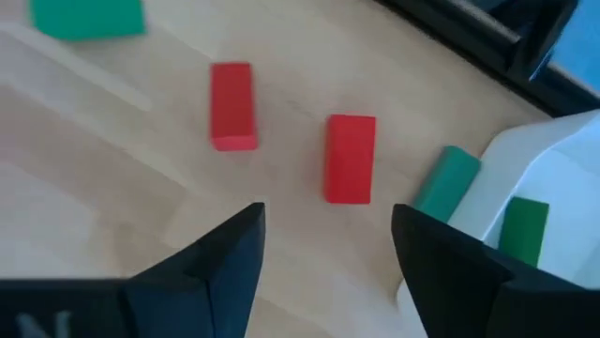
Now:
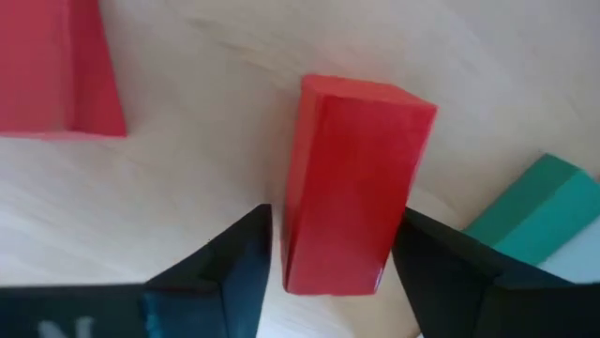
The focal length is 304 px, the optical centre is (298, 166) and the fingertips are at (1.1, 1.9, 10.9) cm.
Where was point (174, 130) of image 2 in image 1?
[276, 144]
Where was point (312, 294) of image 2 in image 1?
[339, 203]
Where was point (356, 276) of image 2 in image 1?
[361, 192]
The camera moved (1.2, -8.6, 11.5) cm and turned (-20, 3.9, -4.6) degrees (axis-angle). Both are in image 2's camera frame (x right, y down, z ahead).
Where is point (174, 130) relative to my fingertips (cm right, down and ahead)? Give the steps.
Same point in image 1: (276, 144)
Lens distortion: small
With the camera's turn undone = (276, 144) rotated by (20, -3.9, 4.6) degrees = (258, 26)
Shift in y = 26 − 130 = -104 px
Pixels from centre = 26 − 166 = -140 px
Depth = (focal length × move down − pixels from centre × move ahead) ÷ shift = (304 × (-8.6) − (-140) × 11.5) ÷ (-104) = (-2614.4 − (-1610)) ÷ (-104) = -1004.4 ÷ (-104) = 9.7 cm
Right of the camera = (x − centre x) × depth ÷ focal length = (174 − 298) × 9.7 ÷ 304 = -4.0 cm
Down from the camera = (y − centre y) × depth ÷ focal length = (130 − 166) × 9.7 ÷ 304 = -1.1 cm
Offset = (right, down, depth) − fingertips = (-4.0, -1.1, 9.7) − (1.1, 1.9, 10.9) = (-5.1, -3.0, -1.2) cm
Between the fingers? no
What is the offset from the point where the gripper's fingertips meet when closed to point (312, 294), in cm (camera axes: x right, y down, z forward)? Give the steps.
Same point in image 1: (339, 203)
Lens distortion: small
With the camera's turn undone = (339, 203) rotated by (20, -3.9, 4.6) degrees = (320, 98)
Shift in y = 98 − 294 = -196 px
Pixels from centre = 98 − 166 = -68 px
Depth = (focal length × move down − pixels from centre × move ahead) ÷ shift = (304 × (-8.6) − (-68) × 11.5) ÷ (-196) = (-2614.4 − (-782)) ÷ (-196) = -1832.4 ÷ (-196) = 9.3 cm
Right of the camera = (x − centre x) × depth ÷ focal length = (312 − 298) × 9.3 ÷ 304 = 0.4 cm
Down from the camera = (y − centre y) × depth ÷ focal length = (294 − 166) × 9.3 ÷ 304 = 3.9 cm
Offset = (right, down, depth) − fingertips = (0.4, 3.9, 9.3) − (1.1, 1.9, 10.9) = (-0.7, 2.0, -1.6) cm
Between the fingers? maybe
